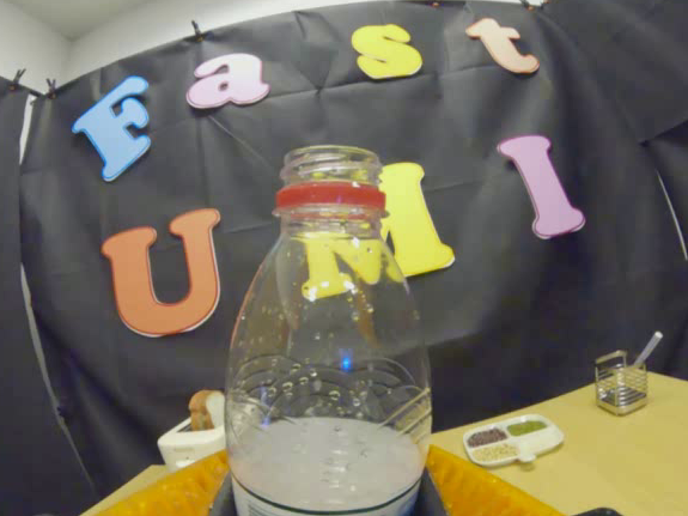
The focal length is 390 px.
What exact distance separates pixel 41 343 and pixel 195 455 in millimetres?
674

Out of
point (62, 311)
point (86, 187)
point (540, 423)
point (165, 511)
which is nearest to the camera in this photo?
point (165, 511)

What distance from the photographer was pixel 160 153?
0.941m

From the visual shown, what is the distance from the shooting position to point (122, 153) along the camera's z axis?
0.944m

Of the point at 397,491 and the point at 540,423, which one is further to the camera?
the point at 540,423

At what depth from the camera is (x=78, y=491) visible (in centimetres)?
64.7

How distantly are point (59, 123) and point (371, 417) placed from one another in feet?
4.628

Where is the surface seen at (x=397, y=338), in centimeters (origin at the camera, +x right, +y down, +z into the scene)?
(1.4, 2.4, 10.0)

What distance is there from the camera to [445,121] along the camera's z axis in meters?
0.945

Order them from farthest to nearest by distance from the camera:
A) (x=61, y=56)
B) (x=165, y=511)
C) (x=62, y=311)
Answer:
(x=61, y=56) > (x=62, y=311) > (x=165, y=511)

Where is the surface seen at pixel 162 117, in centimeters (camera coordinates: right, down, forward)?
(-50.5, -47.3, 97.0)

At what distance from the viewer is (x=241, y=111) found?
3.160 feet

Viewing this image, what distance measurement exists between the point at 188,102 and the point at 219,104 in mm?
101

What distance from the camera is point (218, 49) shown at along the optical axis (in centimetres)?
103.1

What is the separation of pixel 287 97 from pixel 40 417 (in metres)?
1.147

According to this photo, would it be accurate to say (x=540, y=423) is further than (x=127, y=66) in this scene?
No

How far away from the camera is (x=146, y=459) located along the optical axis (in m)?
0.758

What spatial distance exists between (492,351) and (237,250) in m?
0.627

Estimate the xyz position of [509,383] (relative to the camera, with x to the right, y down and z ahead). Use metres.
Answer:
(0.377, 0.313, 0.786)

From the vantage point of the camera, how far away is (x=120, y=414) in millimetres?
785

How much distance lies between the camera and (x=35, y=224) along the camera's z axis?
0.850 m

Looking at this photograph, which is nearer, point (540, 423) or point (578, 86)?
point (540, 423)

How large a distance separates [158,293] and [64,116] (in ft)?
2.729
